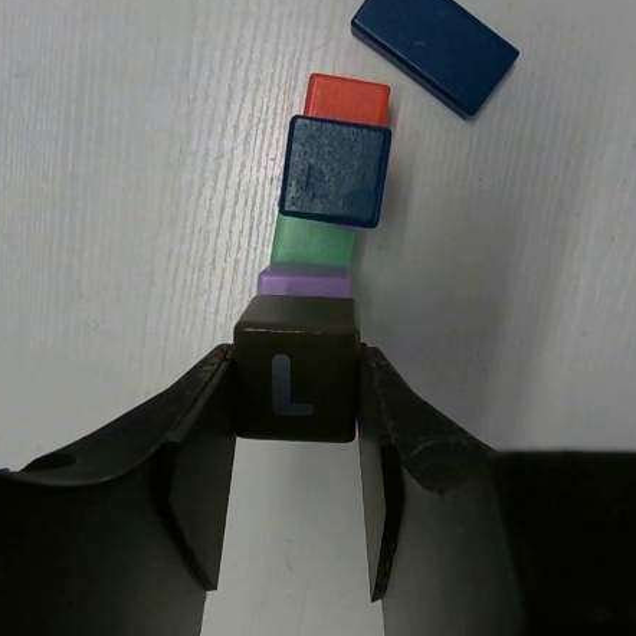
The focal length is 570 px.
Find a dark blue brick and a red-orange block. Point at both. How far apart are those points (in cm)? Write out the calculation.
Dark blue brick: pixel (433, 35), depth ≈ 21.4 cm
Red-orange block: pixel (347, 94), depth ≈ 20.4 cm
Difference in the image plane ≈ 4.3 cm
Depth difference = 21.4 - 20.4 = 1.0 cm
Distance = √(difference in the image plane² + depth difference²) = √(4.3² + 1.0²) = 4.4 cm
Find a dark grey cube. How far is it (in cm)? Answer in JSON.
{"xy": [294, 403], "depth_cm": 13.4}
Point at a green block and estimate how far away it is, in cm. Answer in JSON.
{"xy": [317, 246], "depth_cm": 21.2}
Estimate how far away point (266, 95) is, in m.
0.234
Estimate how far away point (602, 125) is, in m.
0.228
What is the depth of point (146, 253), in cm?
24.7
